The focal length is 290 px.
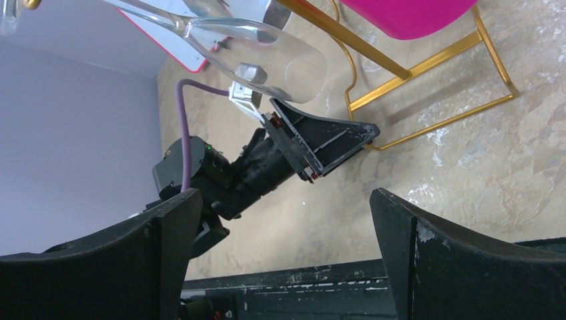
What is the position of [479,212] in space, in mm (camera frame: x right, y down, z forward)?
(191, 48, 287)

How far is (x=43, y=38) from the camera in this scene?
0.798 meters

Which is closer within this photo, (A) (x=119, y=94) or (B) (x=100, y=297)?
(B) (x=100, y=297)

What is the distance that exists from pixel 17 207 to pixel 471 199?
0.939 meters

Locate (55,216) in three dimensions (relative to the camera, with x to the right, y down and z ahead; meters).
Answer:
(-0.600, 0.133, 0.738)

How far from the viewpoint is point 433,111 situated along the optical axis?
1.061ft

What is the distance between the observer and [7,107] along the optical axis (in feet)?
2.460

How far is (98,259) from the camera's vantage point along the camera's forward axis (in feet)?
0.228

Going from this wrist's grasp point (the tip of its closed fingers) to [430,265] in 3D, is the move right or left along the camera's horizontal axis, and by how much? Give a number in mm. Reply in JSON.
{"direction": "right", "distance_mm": 46}

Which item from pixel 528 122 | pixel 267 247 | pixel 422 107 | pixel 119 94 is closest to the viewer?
pixel 528 122

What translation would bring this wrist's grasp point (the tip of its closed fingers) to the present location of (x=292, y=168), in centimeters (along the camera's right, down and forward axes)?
(0.6, -1.1, 18.8)

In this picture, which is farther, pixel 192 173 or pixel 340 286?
pixel 340 286

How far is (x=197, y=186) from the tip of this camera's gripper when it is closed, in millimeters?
167

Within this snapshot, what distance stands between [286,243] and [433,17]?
1.327 ft

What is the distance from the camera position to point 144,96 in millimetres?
1009

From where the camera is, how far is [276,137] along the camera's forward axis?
32.3 centimetres

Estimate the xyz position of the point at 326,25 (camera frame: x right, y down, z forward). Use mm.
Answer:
(27, -99, 206)

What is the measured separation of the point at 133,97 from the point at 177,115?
9.81 inches

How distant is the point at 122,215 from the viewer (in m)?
0.840

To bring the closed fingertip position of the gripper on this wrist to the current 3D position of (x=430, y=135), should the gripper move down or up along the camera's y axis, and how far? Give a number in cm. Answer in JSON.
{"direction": "up", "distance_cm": 4.9}

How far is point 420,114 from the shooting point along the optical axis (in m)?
0.334

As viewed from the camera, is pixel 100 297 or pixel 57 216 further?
pixel 57 216

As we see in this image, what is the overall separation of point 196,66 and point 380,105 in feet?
1.673

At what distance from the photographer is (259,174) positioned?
333 mm

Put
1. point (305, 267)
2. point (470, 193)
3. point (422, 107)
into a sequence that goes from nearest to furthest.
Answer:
point (470, 193)
point (422, 107)
point (305, 267)

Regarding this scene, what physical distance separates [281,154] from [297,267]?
226mm

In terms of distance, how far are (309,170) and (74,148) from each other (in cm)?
80.9
